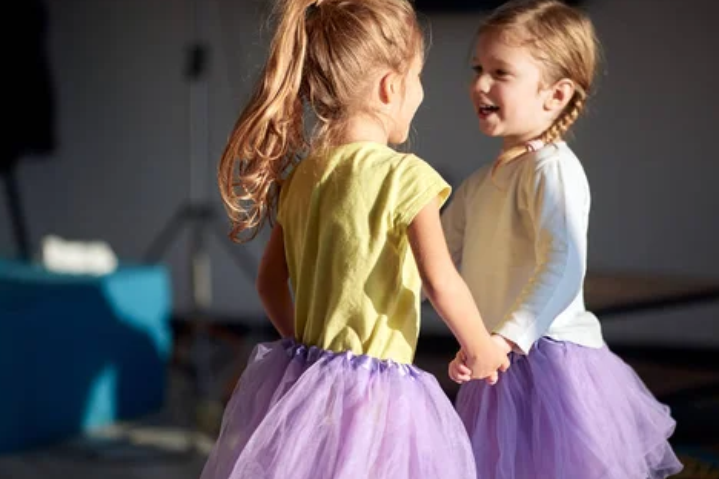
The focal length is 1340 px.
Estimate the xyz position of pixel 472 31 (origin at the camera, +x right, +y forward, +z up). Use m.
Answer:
(0.41, 4.90, 0.76)

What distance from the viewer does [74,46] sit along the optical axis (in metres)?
5.58

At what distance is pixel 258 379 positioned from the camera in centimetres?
185

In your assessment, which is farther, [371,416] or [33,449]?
[33,449]

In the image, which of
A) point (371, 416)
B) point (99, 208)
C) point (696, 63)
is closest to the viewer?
point (371, 416)

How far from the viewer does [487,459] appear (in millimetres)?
1952

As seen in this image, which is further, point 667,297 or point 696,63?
point 696,63

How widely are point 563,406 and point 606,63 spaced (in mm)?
2975

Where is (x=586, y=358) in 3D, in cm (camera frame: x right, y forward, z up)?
(34, 199, -18)

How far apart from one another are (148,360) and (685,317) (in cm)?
192

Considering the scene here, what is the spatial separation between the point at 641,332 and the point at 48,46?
2.67 meters

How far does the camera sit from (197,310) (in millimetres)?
3773

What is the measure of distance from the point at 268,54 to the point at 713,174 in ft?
9.98

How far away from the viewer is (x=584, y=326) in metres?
2.02

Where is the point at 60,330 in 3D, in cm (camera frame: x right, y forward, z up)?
(-80, 357, -24)

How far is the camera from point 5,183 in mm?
5615

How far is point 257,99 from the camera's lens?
5.99ft

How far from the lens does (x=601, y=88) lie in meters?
4.74

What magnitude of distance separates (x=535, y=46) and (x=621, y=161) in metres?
2.81

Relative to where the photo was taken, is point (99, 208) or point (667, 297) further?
point (99, 208)

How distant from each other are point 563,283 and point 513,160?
0.22 meters

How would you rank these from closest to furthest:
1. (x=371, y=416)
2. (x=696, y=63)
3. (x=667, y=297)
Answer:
(x=371, y=416), (x=667, y=297), (x=696, y=63)

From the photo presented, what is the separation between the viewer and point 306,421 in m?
1.74
